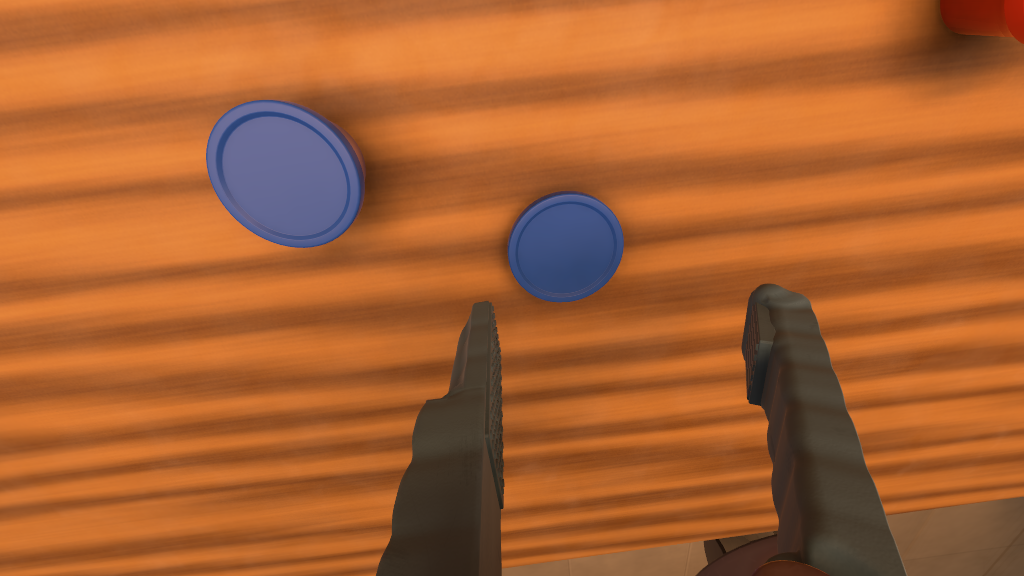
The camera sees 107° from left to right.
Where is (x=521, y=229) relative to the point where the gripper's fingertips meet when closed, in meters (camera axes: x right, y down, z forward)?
(0.014, -0.061, 0.050)

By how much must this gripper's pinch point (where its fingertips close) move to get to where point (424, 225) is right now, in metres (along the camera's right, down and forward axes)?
(-0.053, -0.065, 0.060)

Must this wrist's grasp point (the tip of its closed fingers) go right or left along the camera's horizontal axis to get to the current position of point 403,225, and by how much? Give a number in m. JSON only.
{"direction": "left", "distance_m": 0.067}

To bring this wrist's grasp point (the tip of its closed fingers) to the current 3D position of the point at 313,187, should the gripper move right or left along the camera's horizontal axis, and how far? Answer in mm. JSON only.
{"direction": "left", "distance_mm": 96}

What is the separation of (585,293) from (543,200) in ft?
0.25

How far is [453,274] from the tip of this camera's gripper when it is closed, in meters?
0.09

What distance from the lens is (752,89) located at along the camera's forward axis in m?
0.24

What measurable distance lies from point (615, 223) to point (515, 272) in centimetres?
7.5

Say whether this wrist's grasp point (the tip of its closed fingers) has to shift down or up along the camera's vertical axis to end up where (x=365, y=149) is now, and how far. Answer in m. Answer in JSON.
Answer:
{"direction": "up", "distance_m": 0.108}

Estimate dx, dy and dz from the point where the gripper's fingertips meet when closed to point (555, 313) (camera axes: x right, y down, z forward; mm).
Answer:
(42, -2, 99)

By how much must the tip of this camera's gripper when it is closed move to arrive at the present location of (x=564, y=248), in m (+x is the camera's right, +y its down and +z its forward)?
(0.044, -0.049, 0.060)

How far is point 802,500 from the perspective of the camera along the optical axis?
3.46 inches

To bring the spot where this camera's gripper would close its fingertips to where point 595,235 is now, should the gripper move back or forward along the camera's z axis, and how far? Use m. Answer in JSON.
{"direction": "forward", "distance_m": 0.057}

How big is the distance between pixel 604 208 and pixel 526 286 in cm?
7.5

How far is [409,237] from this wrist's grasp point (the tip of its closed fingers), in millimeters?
106

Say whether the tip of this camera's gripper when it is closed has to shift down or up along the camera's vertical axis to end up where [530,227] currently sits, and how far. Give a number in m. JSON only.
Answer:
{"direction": "up", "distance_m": 0.062}

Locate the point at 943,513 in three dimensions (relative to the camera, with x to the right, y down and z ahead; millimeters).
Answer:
(2129, 1112, 1881)

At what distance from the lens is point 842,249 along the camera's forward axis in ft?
0.96

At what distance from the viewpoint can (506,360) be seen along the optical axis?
0.32 m

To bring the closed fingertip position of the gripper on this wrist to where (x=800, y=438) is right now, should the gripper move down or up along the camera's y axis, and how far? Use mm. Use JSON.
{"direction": "down", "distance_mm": 18}
